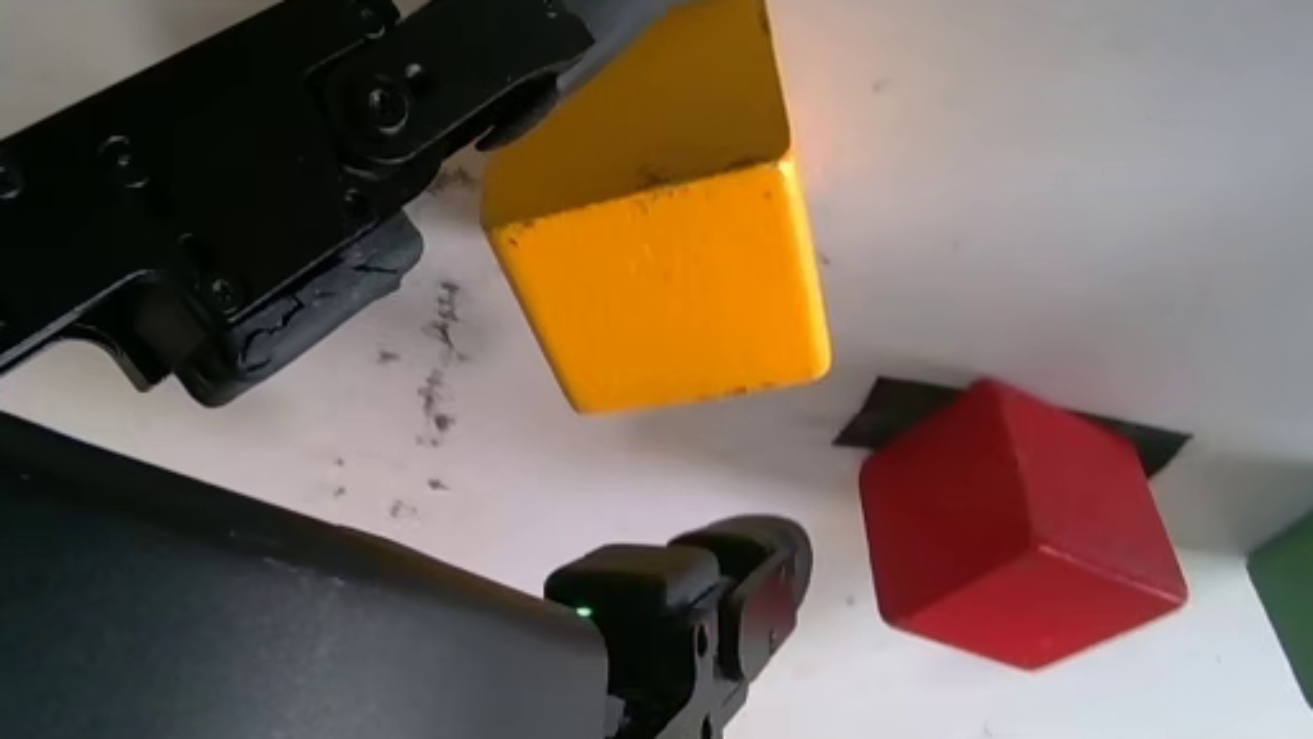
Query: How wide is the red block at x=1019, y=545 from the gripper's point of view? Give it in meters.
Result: 0.069 meters
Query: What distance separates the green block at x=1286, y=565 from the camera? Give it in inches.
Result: 10.9 inches
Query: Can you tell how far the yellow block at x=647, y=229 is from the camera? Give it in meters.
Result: 0.149 meters
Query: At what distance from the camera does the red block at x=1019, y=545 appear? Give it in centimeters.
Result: 21.8 centimeters
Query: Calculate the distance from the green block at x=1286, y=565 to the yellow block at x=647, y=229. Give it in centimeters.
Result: 24.4 centimeters
